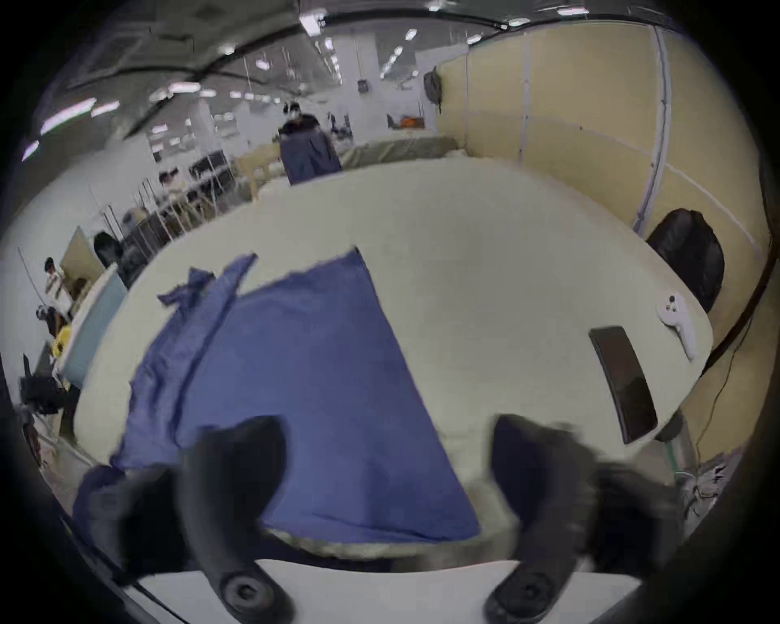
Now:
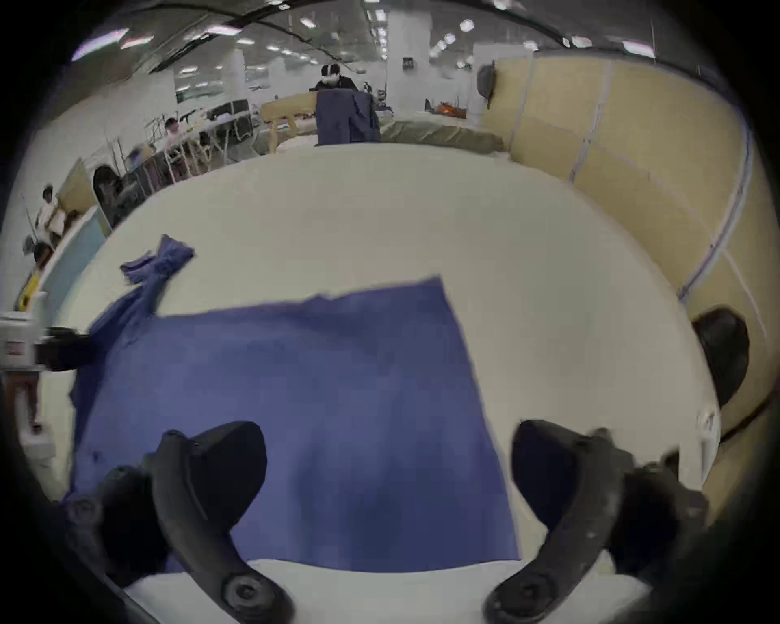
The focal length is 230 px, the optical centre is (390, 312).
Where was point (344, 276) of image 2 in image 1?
[304, 264]
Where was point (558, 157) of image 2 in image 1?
[505, 140]
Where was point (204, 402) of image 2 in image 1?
[229, 339]
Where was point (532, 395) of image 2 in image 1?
[410, 296]
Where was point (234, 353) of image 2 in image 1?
[246, 313]
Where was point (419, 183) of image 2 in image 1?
[358, 200]
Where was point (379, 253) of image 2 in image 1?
[325, 248]
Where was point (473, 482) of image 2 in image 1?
[366, 342]
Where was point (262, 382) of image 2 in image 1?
[261, 320]
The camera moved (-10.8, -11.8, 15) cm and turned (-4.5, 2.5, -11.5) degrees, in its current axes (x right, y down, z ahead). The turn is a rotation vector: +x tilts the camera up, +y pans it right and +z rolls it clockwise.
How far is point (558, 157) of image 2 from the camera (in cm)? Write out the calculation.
Same point in image 1: (505, 140)
Lens distortion: too large to triangulate
Depth ≈ 107.6 cm
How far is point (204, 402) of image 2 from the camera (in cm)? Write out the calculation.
Same point in image 1: (229, 339)
Lens distortion: too large to triangulate
Depth ≈ 15.5 cm
